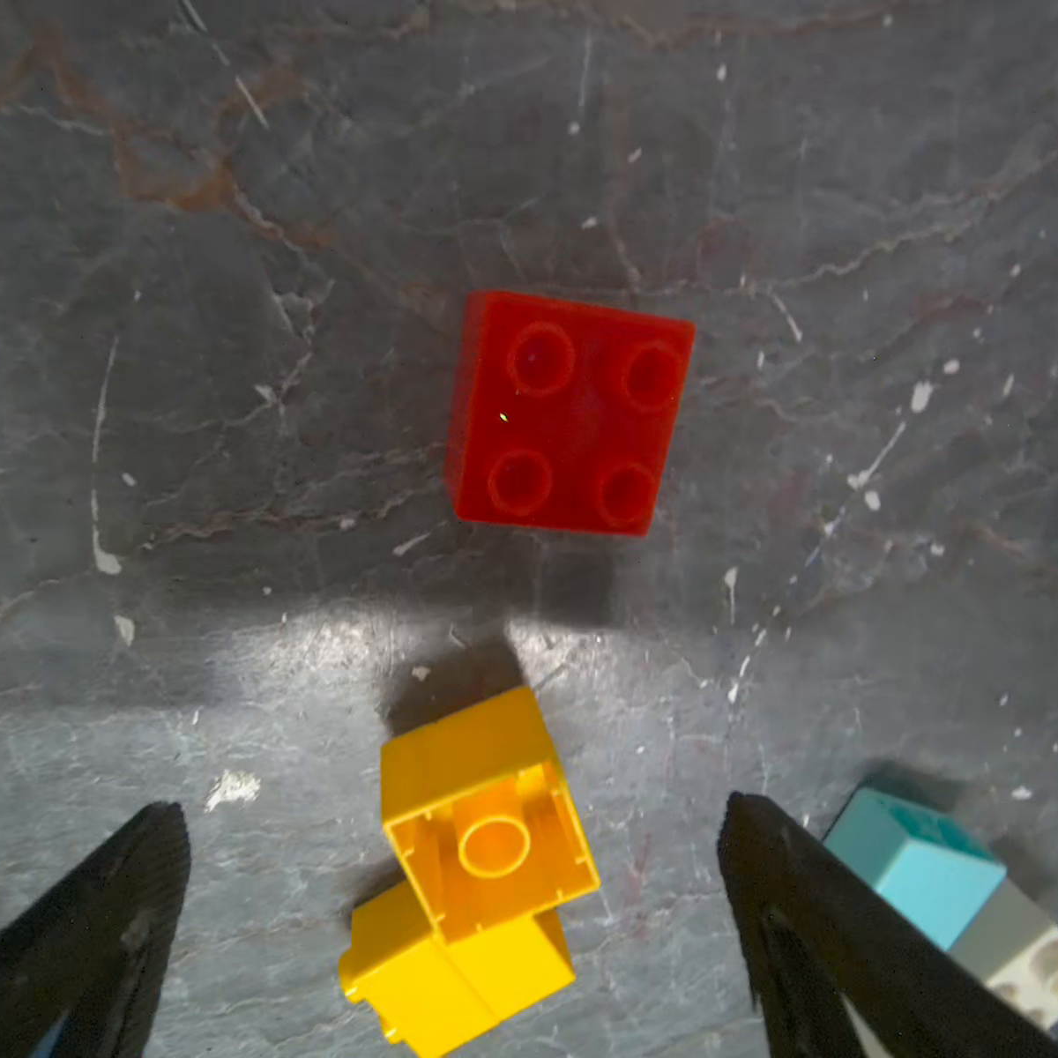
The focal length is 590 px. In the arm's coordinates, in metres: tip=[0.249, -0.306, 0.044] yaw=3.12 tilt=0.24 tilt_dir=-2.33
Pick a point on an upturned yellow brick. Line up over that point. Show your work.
Upturned yellow brick: pixel (487, 825)
Where the gripper would land: (447, 796)
Offset right in the picture ≈ 0.007 m
Offset up in the picture ≈ -0.008 m
Picture right, in the arm's axes = (cos(yaw), sin(yaw)) = (cos(3.12), sin(3.12)) = (-1.000, 0.022)
Picture up, in the arm's axes = (-sin(yaw), cos(yaw)) = (-0.022, -1.000)
Move = offset right * picture right + offset up * picture up = 0.007 * (-1.000, 0.022) + (-0.008) * (-0.022, -1.000) = (-0.007, 0.008) m
Goal = tip + move = (0.249, -0.306) + (-0.007, 0.008) = (0.242, -0.298) m
Length of the move = sqrt((-0.007)^2 + 0.008^2) = 0.011 m
Lined up already (within 0.02 m)? 0.011 < 0.02, so yes
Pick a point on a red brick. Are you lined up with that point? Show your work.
Red brick: pixel (569, 413)
Where the gripper would land: (447, 796)
Offset right in the picture ≈ 0.017 m
Offset up in the picture ≈ 0.063 m
Picture right, in the arm's axes = (cos(yaw), sin(yaw)) = (cos(3.12), sin(3.12)) = (-1.000, 0.022)
Picture up, in the arm's axes = (-sin(yaw), cos(yaw)) = (-0.022, -1.000)
Move = offset right * picture right + offset up * picture up = 0.017 * (-1.000, 0.022) + 0.063 * (-0.022, -1.000) = (-0.018, -0.063) m
Goal = tip + move = (0.249, -0.306) + (-0.018, -0.063) = (0.231, -0.369) m
Length of the move = sqrt((-0.018)^2 + (-0.063)^2) = 0.066 m
Lined up (within 0.02 m)? 0.066 >= 0.02, so no
